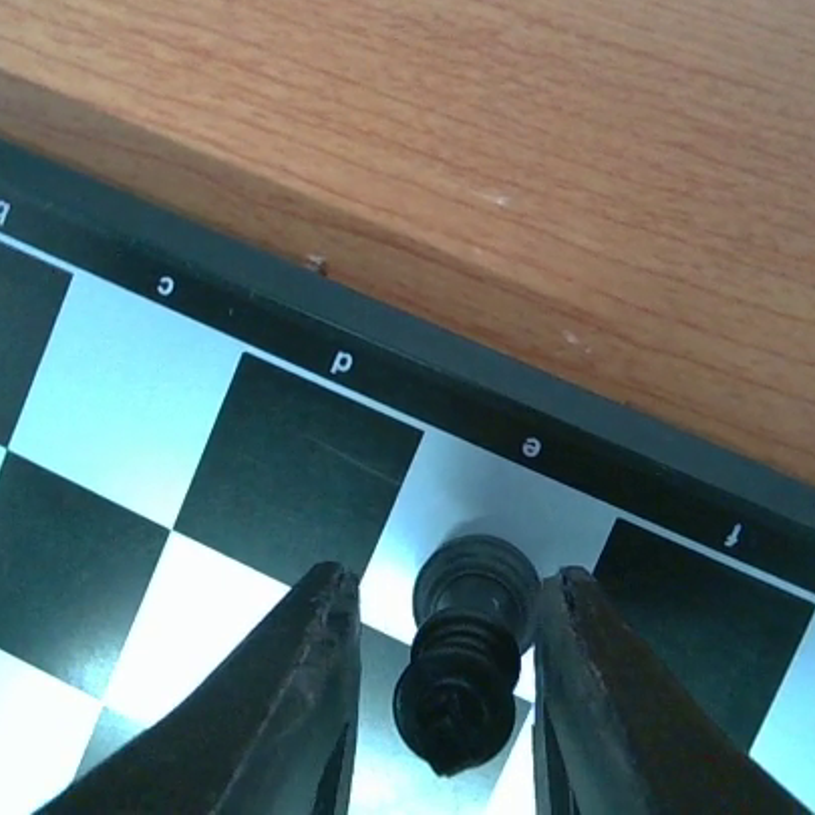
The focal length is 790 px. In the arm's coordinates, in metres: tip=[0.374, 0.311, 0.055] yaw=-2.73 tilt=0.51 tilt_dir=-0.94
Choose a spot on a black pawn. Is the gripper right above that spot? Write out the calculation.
Black pawn: pixel (475, 588)
Where the gripper would land: (458, 596)
Gap right in the picture: about 0.001 m
Gap up in the picture: about -0.004 m
Picture right, in the arm's axes = (cos(yaw), sin(yaw)) = (cos(-2.73), sin(-2.73)) = (-0.916, -0.400)
Picture up, in the arm's axes = (-sin(yaw), cos(yaw)) = (0.400, -0.916)
Move = gap right * picture right + gap up * picture up = 0.001 * (-0.916, -0.400) + (-0.004) * (0.400, -0.916) = (-0.003, 0.003) m
Target = tip + move = (0.374, 0.311) + (-0.003, 0.003) = (0.371, 0.314) m
Length of the move = sqrt((-0.003)^2 + 0.003^2) = 0.004 m
Lined up (within 0.02 m)? 0.004 < 0.02, so yes
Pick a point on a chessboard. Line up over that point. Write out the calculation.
Chessboard: pixel (81, 447)
Where the gripper would land: (458, 596)
Gap right in the picture: about -0.065 m
Gap up in the picture: about 0.014 m
Picture right, in the arm's axes = (cos(yaw), sin(yaw)) = (cos(-2.73), sin(-2.73)) = (-0.916, -0.400)
Picture up, in the arm's axes = (-sin(yaw), cos(yaw)) = (0.400, -0.916)
Move = gap right * picture right + gap up * picture up = -0.065 * (-0.916, -0.400) + 0.014 * (0.400, -0.916) = (0.065, 0.013) m
Target = tip + move = (0.374, 0.311) + (0.065, 0.013) = (0.439, 0.324) m
Length of the move = sqrt(0.065^2 + 0.013^2) = 0.066 m
Lined up to begin with (within 0.02 m)? 0.066 >= 0.02, so no
